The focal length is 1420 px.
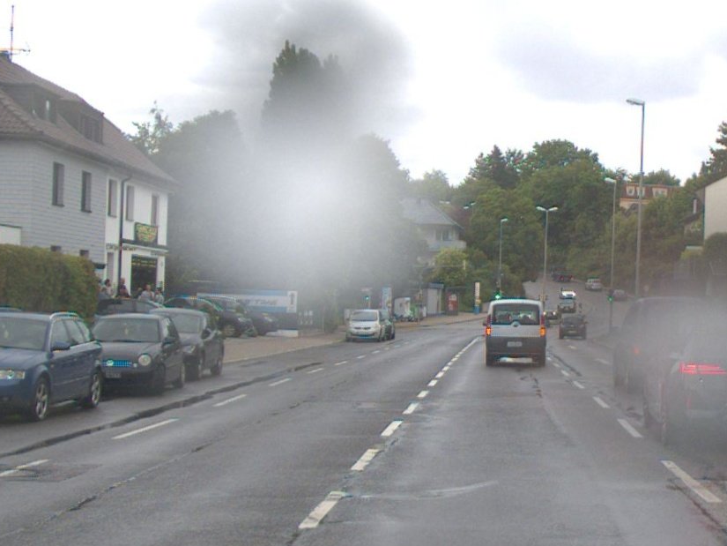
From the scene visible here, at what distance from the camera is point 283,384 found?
100 ft

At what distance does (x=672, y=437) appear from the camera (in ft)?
52.3

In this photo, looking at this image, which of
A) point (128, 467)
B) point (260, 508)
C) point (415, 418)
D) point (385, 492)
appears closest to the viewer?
point (260, 508)

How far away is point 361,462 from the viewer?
573 inches

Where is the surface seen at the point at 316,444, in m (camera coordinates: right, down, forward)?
(-0.55, 1.95, 17.21)

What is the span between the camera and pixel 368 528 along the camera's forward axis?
33.5 feet

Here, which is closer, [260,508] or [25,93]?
[260,508]

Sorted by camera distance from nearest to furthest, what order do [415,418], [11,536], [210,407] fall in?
[11,536] < [415,418] < [210,407]

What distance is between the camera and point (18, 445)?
1690 cm

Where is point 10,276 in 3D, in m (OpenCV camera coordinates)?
(-7.07, 0.08, 29.77)

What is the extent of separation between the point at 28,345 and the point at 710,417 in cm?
1200

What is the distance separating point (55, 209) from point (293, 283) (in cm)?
2192

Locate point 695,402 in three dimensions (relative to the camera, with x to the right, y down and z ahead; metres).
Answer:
(3.59, 1.34, 15.12)

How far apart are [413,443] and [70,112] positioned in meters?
44.3

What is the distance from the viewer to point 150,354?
26.2 meters

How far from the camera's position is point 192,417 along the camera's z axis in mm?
21498

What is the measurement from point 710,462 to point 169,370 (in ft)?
44.4

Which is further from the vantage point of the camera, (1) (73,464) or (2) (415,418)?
(2) (415,418)

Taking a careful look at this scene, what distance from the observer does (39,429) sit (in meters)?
19.3

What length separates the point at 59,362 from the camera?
21.0 m

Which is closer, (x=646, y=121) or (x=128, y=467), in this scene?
(x=128, y=467)

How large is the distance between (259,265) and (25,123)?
24906 millimetres

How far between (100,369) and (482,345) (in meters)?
18.9
